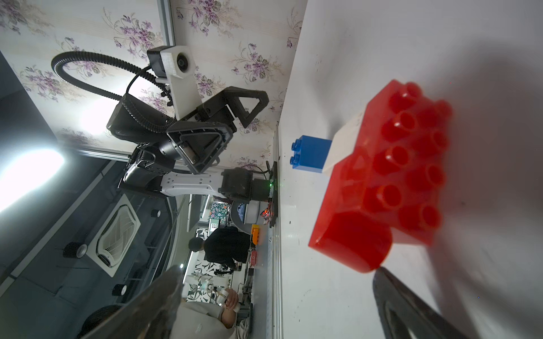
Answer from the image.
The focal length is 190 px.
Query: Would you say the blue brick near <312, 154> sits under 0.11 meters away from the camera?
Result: No.
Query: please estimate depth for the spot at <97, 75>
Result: 0.739 meters.
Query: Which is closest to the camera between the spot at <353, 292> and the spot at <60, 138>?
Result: The spot at <353, 292>.
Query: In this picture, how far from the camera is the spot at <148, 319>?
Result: 0.073 meters.
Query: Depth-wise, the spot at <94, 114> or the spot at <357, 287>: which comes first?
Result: The spot at <357, 287>.
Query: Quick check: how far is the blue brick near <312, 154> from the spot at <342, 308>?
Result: 0.127 meters.
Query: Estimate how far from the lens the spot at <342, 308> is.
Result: 0.153 meters.
